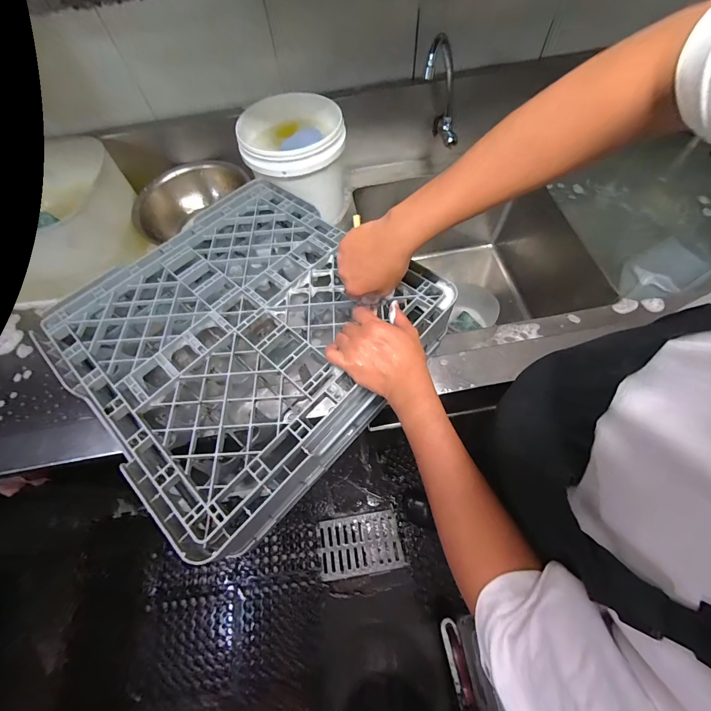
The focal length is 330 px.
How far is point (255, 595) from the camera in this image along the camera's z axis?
116.0 cm

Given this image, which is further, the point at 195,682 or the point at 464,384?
the point at 195,682

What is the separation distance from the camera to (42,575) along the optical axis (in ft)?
3.635

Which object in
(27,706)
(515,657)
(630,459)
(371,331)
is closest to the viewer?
(630,459)

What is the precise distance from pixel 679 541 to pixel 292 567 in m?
1.300

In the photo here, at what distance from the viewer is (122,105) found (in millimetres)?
713

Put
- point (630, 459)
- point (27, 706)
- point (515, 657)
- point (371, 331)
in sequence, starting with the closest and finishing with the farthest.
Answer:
point (630, 459) → point (515, 657) → point (371, 331) → point (27, 706)

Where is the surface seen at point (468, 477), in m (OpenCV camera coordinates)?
(0.117, 0.126, 0.344)

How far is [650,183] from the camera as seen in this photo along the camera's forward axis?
0.836m

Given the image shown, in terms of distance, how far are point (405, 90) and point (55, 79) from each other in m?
0.709

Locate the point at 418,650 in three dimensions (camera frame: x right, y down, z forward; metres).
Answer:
(0.243, 1.134, 1.278)

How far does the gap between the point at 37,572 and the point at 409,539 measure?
1.263 meters

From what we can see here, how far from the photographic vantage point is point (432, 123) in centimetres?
83.4

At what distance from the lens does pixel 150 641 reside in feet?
3.635

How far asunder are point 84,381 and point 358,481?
105.9 centimetres

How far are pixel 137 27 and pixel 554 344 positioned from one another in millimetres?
955

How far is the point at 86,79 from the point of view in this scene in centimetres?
65.4

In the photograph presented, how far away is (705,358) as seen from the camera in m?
0.214

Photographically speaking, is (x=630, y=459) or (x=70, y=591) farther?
(x=70, y=591)

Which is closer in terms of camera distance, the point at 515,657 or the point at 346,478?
the point at 515,657

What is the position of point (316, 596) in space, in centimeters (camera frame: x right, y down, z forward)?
(-13.9, 85.7, 118.1)

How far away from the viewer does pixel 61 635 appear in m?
1.074

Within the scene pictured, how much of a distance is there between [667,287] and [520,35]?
2.035 ft
